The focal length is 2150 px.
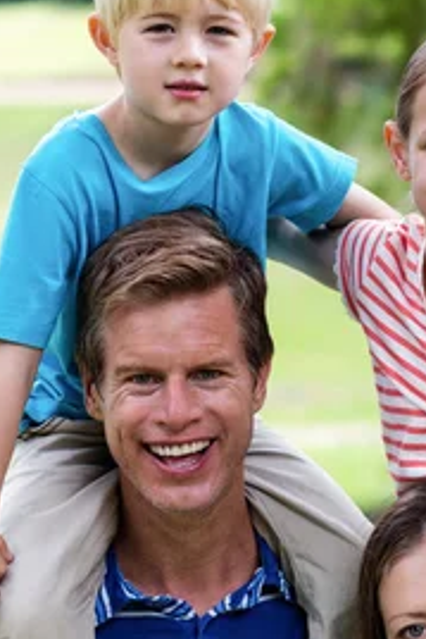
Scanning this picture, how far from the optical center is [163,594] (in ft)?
8.43

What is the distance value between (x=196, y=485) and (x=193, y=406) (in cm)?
9

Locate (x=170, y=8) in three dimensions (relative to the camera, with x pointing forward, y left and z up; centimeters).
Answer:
(260, 5, 37)

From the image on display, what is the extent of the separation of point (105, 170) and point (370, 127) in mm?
3526

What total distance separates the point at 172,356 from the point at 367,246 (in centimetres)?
40

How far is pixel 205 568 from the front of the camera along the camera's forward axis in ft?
8.46

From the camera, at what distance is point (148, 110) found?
2.62m

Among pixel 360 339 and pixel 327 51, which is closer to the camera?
pixel 327 51

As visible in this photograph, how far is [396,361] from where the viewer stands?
2.61 meters

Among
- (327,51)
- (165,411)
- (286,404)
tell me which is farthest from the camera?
(286,404)

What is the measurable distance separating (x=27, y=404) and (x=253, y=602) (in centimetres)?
41

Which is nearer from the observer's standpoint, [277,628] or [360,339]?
[277,628]

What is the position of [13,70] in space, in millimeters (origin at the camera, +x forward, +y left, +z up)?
(31805, 2916, 3623)

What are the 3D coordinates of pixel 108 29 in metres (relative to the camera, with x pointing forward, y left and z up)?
(2.72, 0.13, 0.36)

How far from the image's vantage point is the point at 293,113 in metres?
6.06

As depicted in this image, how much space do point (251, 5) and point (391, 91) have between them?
374 cm

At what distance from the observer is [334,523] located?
8.62ft

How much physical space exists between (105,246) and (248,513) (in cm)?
38

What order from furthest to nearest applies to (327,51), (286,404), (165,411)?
(286,404)
(327,51)
(165,411)

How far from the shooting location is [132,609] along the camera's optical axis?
2.56 m

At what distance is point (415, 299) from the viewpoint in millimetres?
2600

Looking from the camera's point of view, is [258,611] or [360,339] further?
[360,339]

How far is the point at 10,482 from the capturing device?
8.76ft
